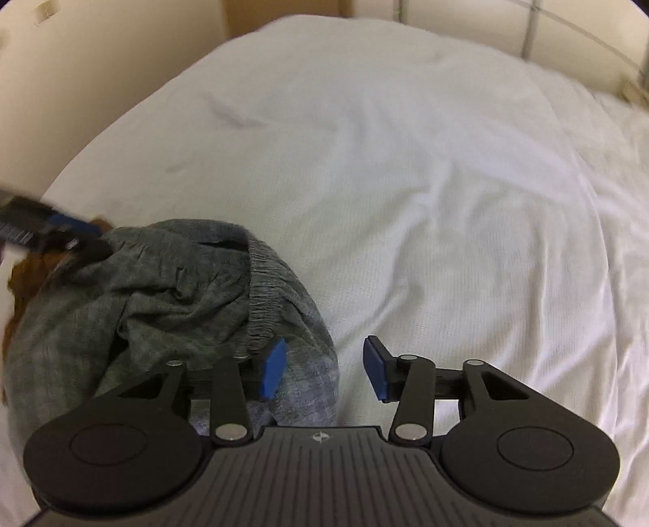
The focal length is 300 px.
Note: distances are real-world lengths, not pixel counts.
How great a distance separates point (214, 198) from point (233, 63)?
0.366 metres

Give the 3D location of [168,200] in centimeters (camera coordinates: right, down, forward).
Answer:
(-16.0, -7.9, 27.1)

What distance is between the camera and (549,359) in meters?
0.196

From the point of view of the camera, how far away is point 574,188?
294mm

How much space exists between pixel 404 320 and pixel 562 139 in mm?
456

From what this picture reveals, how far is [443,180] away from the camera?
0.904 ft

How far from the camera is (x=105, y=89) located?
0.920 m

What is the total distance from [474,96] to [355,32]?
0.361m

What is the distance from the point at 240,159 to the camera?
28.7 centimetres

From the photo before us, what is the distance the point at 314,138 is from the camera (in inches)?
11.55

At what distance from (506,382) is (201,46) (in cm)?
215.3

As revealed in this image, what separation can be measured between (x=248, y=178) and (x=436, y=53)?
519mm

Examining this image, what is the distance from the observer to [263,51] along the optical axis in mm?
460

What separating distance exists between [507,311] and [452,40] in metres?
0.752

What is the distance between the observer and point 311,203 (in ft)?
0.836

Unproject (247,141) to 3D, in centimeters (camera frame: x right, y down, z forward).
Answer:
(-8.6, -15.0, 30.0)

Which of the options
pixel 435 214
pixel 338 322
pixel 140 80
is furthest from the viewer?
pixel 140 80

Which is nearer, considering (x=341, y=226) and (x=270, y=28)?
(x=341, y=226)

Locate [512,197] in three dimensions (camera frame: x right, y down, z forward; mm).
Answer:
(205, -88, 274)

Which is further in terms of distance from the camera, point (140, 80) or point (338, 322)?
point (140, 80)

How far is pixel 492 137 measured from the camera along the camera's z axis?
32.0 centimetres

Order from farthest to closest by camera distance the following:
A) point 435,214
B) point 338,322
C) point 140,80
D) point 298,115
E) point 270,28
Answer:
point 140,80, point 270,28, point 298,115, point 435,214, point 338,322
